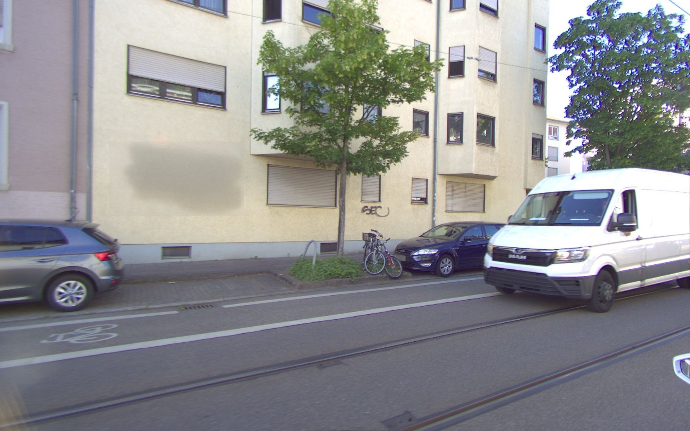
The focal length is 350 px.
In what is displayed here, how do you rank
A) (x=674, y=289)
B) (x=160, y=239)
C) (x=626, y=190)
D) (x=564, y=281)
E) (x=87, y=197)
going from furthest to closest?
(x=160, y=239) → (x=87, y=197) → (x=674, y=289) → (x=626, y=190) → (x=564, y=281)

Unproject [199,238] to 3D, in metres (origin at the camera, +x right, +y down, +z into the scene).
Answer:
(-4.34, 0.58, 10.38)

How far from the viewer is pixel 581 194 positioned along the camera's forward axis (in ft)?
23.6

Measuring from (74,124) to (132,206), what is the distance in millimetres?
2307

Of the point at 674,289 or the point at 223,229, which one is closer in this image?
the point at 674,289

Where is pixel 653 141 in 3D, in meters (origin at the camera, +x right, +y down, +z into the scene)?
(13.07, -3.14, 15.12)

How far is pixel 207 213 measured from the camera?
34.5 ft

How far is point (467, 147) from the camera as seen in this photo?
14.7m

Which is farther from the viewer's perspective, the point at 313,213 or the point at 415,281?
the point at 313,213

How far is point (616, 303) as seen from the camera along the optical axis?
6.13m

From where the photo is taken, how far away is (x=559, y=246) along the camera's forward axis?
6192 mm

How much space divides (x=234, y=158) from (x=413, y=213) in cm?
736

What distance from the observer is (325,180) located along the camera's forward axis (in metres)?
12.5

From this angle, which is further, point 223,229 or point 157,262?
point 223,229

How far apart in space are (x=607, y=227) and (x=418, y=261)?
4540 millimetres

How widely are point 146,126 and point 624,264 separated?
11437 millimetres

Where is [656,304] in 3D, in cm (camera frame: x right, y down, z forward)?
(561, 151, 643)

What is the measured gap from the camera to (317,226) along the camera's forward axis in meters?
12.3

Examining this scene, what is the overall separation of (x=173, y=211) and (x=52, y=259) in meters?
4.37

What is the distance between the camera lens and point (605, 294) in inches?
239

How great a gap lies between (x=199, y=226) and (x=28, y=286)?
486 cm

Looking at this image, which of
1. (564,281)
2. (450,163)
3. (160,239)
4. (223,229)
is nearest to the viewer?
(564,281)

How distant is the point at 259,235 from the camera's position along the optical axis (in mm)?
11300
